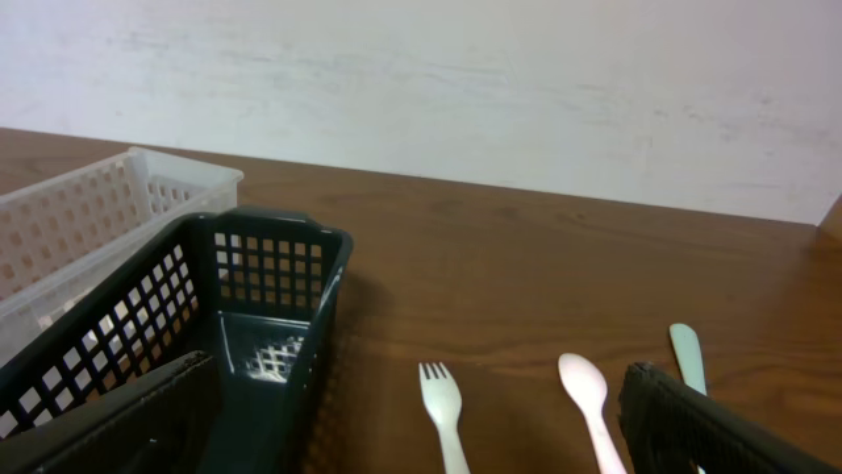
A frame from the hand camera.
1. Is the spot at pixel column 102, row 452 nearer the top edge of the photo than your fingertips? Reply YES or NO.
NO
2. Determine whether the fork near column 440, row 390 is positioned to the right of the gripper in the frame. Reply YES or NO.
YES
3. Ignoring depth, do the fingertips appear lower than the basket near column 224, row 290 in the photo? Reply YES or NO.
YES
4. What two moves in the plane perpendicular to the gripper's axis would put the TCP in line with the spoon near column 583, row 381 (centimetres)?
11.9 to the right, then 15.2 down
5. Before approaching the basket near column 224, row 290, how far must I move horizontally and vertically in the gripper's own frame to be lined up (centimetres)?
15.1 to the left, then 10.4 down
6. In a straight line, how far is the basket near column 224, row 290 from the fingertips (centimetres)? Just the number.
27.8
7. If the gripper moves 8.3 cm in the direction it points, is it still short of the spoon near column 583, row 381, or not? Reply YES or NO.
YES
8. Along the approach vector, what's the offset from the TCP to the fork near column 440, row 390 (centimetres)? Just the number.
14.8
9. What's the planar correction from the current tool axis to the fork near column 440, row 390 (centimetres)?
1.5 to the right, then 14.5 down
